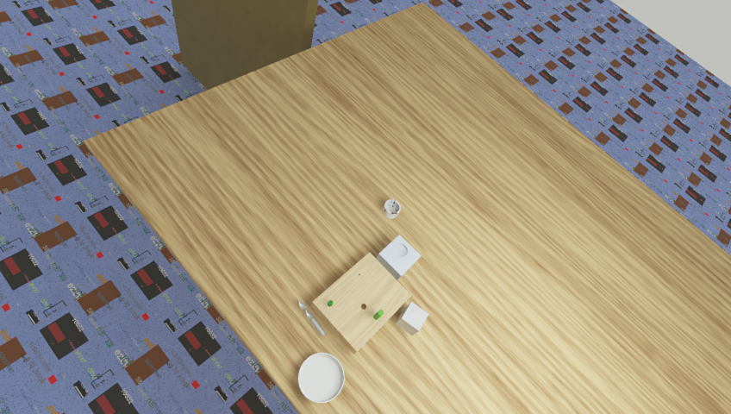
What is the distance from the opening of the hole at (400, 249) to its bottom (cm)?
About 0.7 centimeters

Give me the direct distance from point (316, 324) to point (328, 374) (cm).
About 9.1 centimeters

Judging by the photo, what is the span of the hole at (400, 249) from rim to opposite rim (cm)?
About 3.2 centimeters

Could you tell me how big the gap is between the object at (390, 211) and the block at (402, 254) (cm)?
About 6.2 centimeters

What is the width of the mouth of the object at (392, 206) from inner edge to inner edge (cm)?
About 3.3 centimeters

